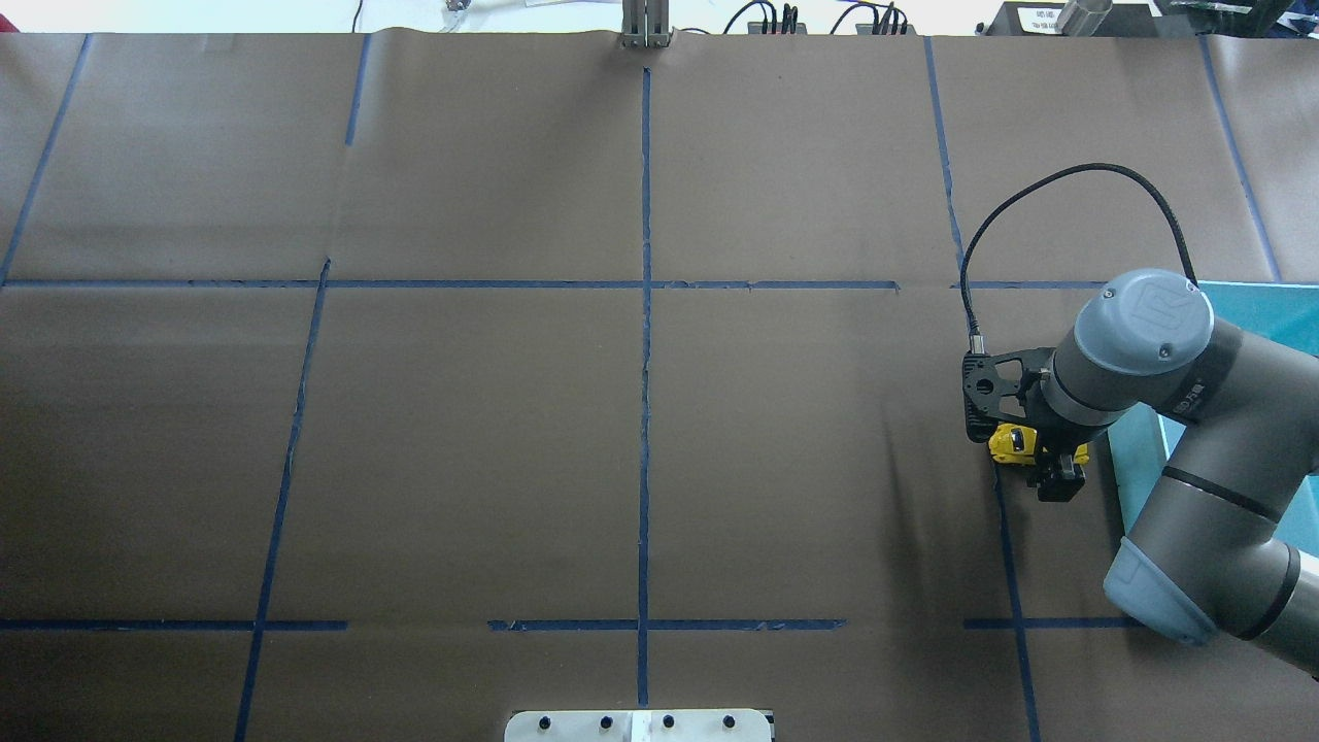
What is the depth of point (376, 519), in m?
0.793
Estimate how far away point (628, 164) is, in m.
0.965
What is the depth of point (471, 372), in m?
0.855
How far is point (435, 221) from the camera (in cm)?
93.0
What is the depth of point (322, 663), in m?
0.739
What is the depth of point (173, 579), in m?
0.764
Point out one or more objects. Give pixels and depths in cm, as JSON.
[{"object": "metal cylinder weight", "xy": [1076, 18], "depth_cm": 107.9}, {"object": "aluminium frame post", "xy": [646, 23], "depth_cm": 99.1}]
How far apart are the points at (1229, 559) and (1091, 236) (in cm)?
55.9
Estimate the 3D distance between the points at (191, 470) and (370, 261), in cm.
31.2
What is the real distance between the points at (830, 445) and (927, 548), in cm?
15.1
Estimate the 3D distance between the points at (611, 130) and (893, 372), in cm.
49.2
